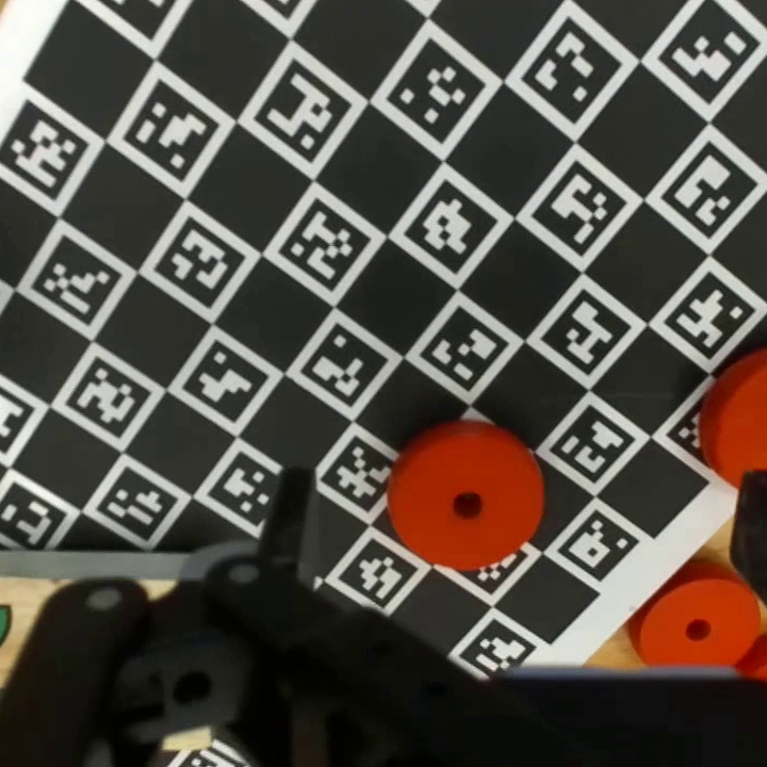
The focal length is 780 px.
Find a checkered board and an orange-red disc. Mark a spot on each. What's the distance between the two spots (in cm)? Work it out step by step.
Checkered board: at (295, 227), depth ≈ 17.2 cm
Orange-red disc: at (466, 486), depth ≈ 18.2 cm
Gap in the image plane ≈ 7.0 cm
Depth gap = 18.2 - 17.2 = 1.0 cm
Distance = √(gap in the image plane² + depth gap²) = √(7.0² + 1.0²) = 7.1 cm
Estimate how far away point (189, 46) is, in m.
0.161
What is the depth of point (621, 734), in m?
0.086
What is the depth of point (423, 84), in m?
0.163
